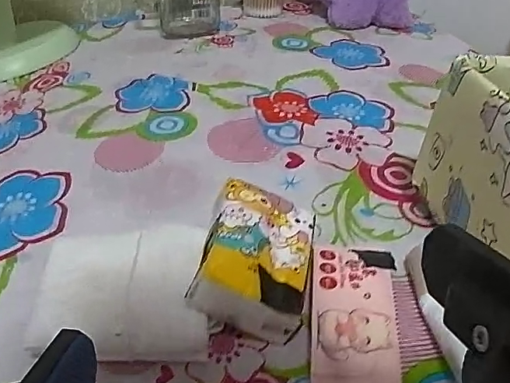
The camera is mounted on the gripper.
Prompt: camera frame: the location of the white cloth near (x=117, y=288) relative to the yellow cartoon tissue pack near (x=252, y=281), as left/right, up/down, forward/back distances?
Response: 6.3 centimetres to the left, 0.6 centimetres down, 1.0 centimetres forward

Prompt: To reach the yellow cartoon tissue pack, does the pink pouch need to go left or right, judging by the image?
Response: left

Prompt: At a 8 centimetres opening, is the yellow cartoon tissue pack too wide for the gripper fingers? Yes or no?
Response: no

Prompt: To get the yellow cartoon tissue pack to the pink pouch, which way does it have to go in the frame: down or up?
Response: down

